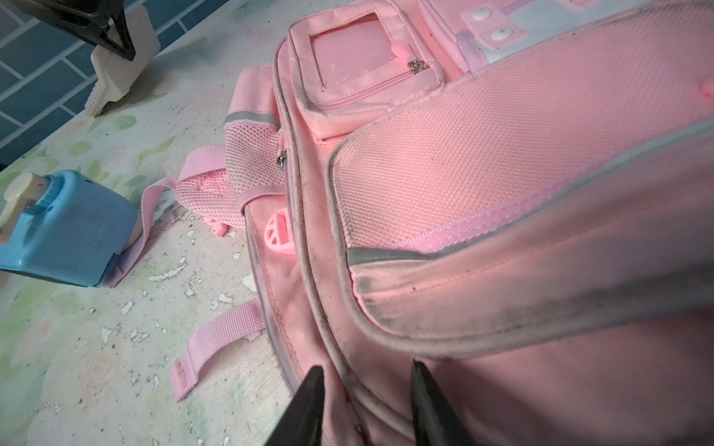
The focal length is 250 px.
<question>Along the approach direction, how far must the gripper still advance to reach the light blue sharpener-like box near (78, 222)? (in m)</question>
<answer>0.132 metres</answer>
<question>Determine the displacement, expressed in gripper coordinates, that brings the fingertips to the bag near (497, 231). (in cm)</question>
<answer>5.4 centimetres right, 4.3 centimetres up, 2.7 centimetres forward</answer>
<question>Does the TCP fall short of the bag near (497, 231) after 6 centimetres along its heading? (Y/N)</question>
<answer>N</answer>
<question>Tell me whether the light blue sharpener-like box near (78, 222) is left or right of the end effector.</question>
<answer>Left</answer>
